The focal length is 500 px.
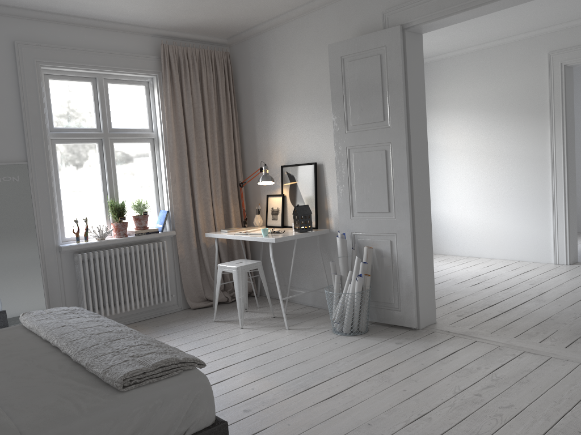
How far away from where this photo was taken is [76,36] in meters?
4.43

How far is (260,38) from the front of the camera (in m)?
5.08

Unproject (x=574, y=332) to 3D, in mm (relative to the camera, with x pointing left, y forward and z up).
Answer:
(-2066, 3661, -853)

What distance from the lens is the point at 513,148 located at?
6314 millimetres

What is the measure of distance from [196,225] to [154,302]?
86cm

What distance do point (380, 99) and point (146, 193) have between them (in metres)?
2.49

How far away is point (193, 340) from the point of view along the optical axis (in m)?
4.12

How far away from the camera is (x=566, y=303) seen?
14.5ft

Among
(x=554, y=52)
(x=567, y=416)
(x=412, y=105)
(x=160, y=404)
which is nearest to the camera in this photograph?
(x=160, y=404)

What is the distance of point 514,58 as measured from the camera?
6189 mm

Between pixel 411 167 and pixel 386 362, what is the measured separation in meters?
1.48

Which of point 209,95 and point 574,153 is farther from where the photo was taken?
point 574,153

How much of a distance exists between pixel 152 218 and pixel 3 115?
5.22 feet

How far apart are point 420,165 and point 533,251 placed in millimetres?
3172

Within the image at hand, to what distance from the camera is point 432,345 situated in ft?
11.8

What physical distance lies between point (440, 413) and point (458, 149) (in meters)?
4.93

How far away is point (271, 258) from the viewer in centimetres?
428

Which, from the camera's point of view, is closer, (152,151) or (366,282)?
(366,282)

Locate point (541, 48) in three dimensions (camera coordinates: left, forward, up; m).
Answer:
(-2.96, 5.94, 1.98)

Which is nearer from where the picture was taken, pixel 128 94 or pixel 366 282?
pixel 366 282

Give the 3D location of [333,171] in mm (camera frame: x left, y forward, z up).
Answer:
(-384, 4513, 399)

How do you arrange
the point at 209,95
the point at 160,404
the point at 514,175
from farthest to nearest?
the point at 514,175 > the point at 209,95 > the point at 160,404

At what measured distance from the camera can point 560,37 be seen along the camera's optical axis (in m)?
5.77
